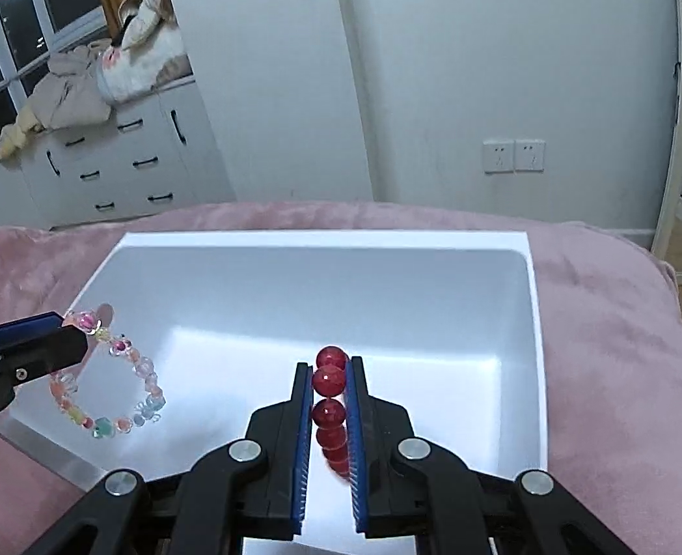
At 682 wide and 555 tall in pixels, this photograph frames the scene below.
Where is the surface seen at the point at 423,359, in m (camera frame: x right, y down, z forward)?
(0.058, 0.057, 0.271)

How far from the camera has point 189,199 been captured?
1499 millimetres

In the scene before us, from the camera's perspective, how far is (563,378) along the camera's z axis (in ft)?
0.74

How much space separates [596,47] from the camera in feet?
2.33

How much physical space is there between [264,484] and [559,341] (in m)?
0.24

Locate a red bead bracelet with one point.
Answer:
(329,402)

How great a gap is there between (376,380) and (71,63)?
187.3 cm

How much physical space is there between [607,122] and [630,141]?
98 mm

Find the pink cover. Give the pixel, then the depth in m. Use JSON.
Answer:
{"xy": [623, 357], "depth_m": 0.221}

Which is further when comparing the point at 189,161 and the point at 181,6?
the point at 189,161

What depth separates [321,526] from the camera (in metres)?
0.20

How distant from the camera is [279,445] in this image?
80 mm

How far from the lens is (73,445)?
22.1cm

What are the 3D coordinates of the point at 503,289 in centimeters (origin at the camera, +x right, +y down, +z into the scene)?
(9.2, 0.7, 21.3)

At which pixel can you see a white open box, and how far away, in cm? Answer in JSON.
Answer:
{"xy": [535, 357], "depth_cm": 15.4}

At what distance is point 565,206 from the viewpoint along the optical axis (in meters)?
1.04

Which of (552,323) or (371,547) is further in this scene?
(552,323)

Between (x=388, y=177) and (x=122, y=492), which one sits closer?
(x=122, y=492)

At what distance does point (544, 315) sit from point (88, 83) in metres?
1.64

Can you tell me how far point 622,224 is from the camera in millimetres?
1026
